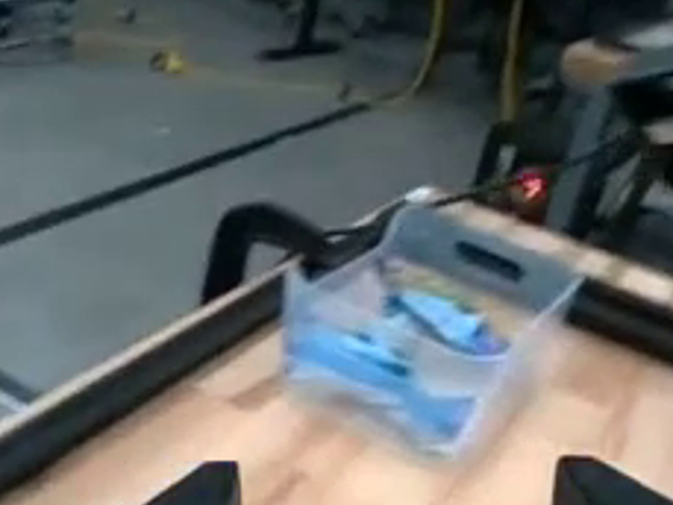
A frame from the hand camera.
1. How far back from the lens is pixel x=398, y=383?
556 millimetres.
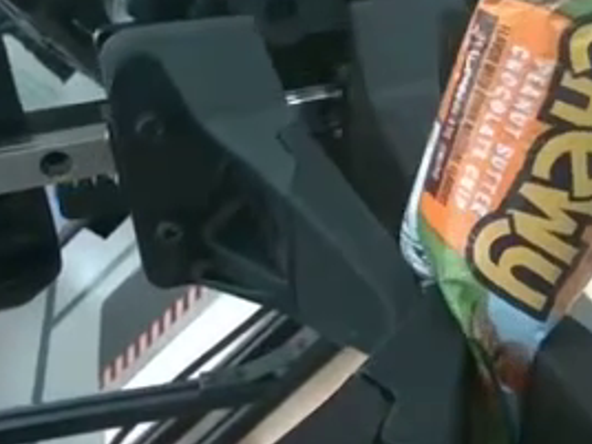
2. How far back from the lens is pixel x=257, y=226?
139 millimetres.
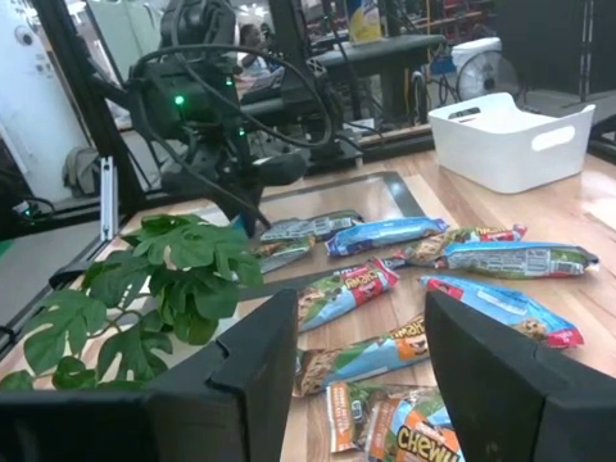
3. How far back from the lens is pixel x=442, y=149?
610 millimetres.
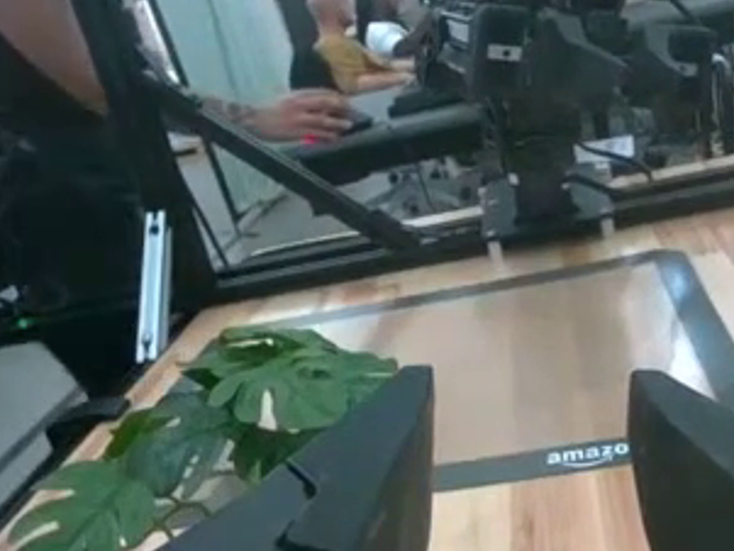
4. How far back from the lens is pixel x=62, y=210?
931 millimetres.
